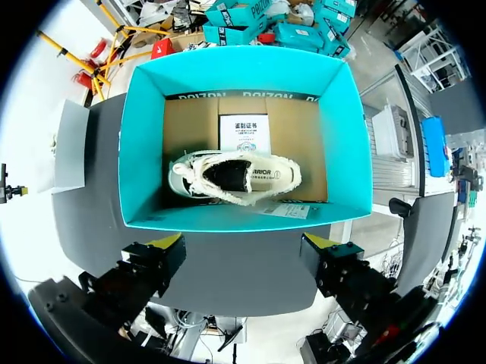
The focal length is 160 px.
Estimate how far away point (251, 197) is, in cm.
25.4
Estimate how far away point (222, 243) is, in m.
0.349
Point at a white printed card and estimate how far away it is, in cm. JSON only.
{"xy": [244, 131], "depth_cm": 34.6}
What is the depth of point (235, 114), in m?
0.344
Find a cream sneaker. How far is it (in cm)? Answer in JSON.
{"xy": [236, 177], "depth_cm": 27.2}
